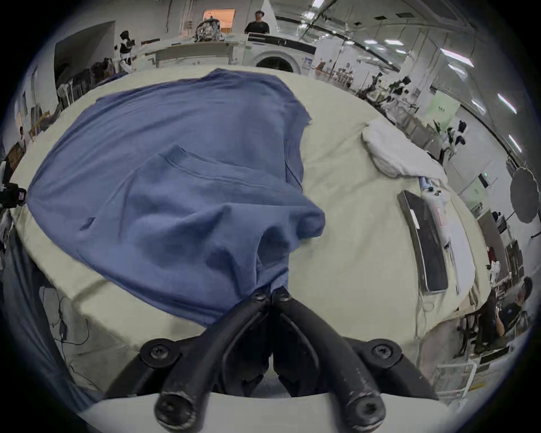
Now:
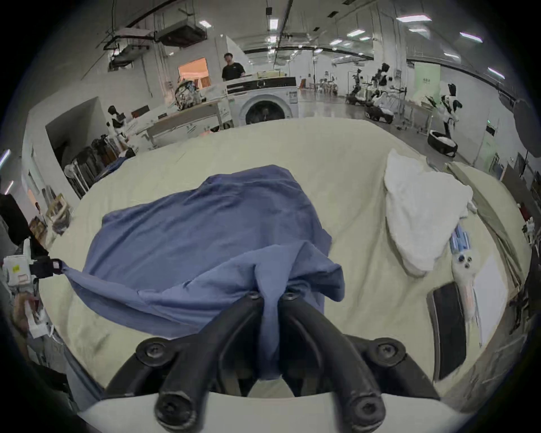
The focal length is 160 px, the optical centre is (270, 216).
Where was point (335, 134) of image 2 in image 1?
[333, 92]
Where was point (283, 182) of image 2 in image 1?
[279, 85]
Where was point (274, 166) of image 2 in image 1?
[275, 77]
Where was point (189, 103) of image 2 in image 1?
[208, 38]
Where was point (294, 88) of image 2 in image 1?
[311, 57]
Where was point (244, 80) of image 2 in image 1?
[268, 35]
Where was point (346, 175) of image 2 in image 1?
[334, 107]
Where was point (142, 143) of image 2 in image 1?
[146, 66]
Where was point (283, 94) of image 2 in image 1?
[299, 58]
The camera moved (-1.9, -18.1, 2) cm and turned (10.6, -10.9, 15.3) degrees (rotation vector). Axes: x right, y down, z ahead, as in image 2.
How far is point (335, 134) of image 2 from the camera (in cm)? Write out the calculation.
In image 1: (333, 92)
Lens distortion: too large to triangulate
Depth by eye ~ 56.2 cm
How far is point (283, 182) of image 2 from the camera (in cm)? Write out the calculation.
In image 1: (279, 85)
Lens distortion: too large to triangulate
Depth by eye ~ 32.2 cm
